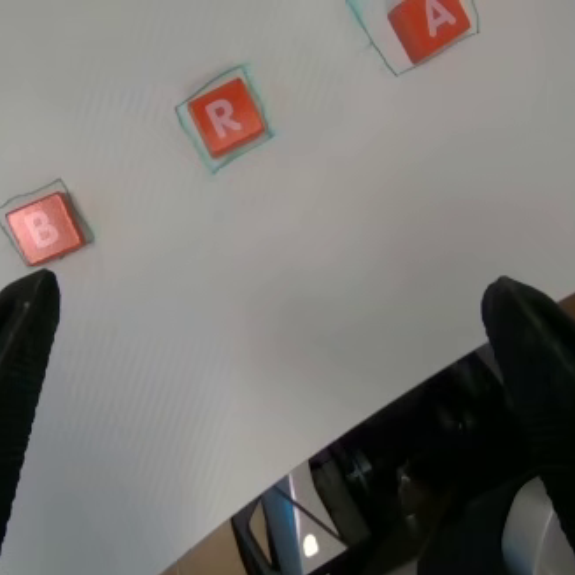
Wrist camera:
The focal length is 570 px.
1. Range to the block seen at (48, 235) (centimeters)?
Estimated at 28.5 centimeters.
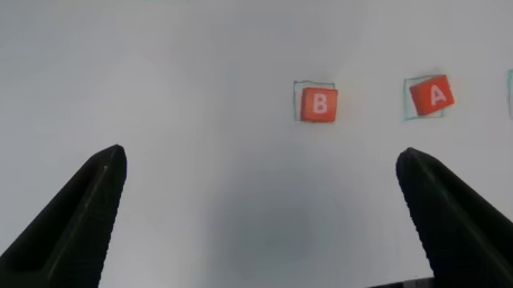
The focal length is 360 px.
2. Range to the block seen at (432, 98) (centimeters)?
Estimated at 33.7 centimeters.
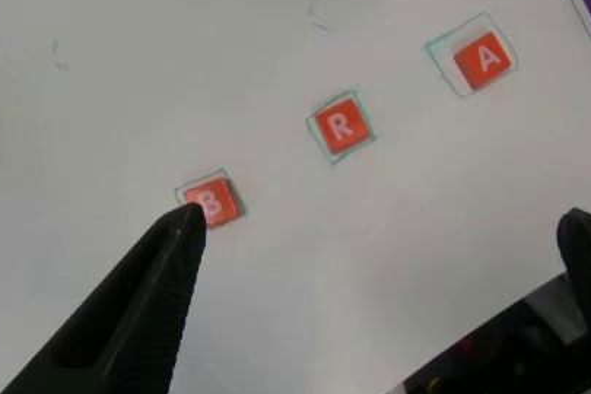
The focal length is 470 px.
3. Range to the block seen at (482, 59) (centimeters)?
Estimated at 34.6 centimeters.
